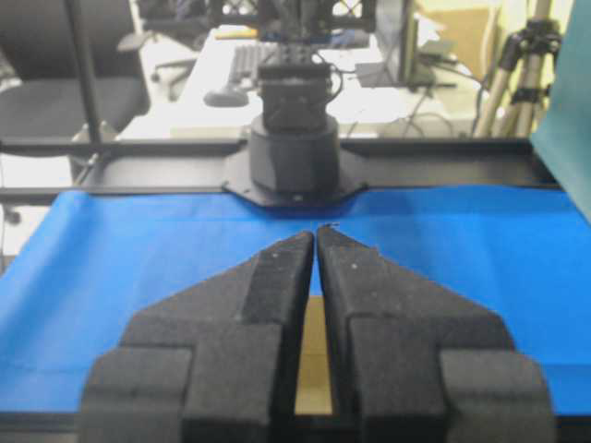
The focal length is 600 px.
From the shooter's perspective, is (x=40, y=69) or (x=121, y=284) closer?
(x=121, y=284)

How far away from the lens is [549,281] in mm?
620

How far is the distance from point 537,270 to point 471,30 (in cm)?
206.2

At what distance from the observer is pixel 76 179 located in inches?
33.36

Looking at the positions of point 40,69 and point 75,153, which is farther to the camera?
point 40,69

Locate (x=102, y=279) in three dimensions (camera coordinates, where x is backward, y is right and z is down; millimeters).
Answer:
(-642, -202, 53)

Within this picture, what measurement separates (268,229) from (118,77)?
67.10 inches

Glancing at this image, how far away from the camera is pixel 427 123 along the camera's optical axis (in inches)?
66.97

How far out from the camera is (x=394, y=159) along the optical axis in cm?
89.2

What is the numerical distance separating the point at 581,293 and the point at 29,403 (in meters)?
0.525

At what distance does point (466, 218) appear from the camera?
2.400ft

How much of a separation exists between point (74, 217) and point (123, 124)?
50.51 inches

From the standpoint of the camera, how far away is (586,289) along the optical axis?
0.608 meters

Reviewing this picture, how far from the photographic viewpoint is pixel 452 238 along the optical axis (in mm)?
691

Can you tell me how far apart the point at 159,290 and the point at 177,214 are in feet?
0.522

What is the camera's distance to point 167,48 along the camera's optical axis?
12.373 feet

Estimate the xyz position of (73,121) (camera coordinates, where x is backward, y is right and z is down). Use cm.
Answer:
(-187.2, -68.1, -33.8)

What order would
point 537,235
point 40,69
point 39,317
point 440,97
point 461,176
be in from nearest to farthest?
point 39,317, point 537,235, point 461,176, point 440,97, point 40,69

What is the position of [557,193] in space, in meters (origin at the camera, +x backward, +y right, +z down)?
(-0.788, 0.349, -0.048)

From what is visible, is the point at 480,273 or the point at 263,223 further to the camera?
the point at 263,223

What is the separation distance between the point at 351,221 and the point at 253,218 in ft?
0.403

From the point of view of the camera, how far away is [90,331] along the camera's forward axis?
0.570 m

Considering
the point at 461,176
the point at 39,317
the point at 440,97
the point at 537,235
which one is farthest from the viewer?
the point at 440,97
